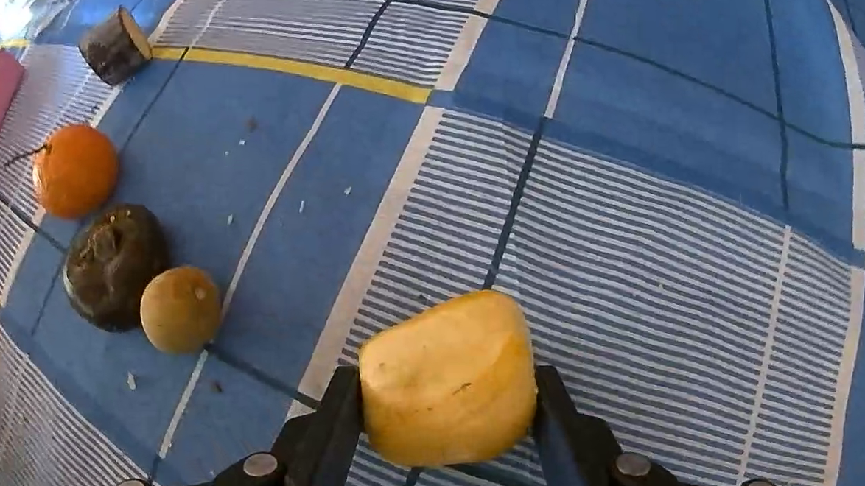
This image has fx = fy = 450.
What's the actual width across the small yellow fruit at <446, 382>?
Around 4.1 cm, I'd say.
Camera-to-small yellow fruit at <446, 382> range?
Maybe 9.9 cm.
